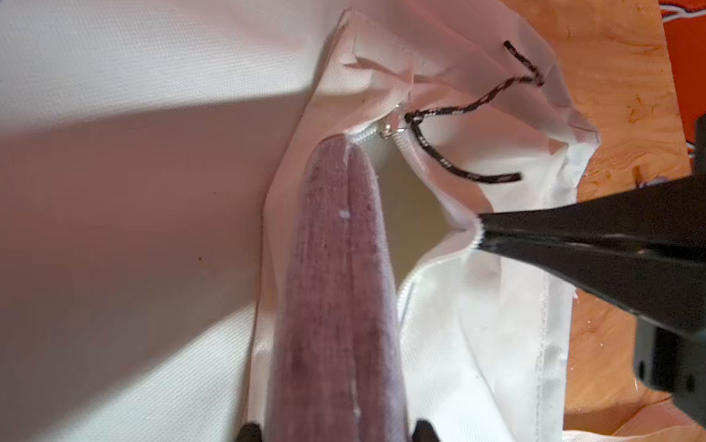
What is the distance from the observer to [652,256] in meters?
0.13

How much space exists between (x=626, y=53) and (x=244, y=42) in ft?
1.67

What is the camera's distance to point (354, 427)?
72mm

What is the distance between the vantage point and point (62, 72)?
0.12m

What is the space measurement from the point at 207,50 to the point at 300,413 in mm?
127

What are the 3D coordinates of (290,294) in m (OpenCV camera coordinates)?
(-0.014, 0.015, 0.093)

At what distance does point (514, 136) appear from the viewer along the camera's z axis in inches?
8.05

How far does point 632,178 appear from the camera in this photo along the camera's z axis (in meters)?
0.46

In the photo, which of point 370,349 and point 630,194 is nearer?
point 370,349

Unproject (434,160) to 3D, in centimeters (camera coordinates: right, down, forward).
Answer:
(3.5, -2.5, 17.9)

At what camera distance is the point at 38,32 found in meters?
0.12

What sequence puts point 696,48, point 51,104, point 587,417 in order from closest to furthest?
point 51,104 < point 587,417 < point 696,48

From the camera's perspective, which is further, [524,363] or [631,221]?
[524,363]

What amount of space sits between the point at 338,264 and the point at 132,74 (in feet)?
0.33

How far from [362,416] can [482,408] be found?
0.15 m

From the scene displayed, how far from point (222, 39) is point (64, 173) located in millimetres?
71

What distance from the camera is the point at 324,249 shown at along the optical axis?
0.323ft

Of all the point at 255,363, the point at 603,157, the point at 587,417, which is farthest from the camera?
the point at 603,157

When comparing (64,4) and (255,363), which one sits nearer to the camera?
(64,4)

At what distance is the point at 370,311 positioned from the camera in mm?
90

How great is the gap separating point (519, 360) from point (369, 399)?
0.599ft

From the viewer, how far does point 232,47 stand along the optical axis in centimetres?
15.5

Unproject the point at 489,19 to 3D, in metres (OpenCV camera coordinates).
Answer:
(0.079, -0.109, 0.240)
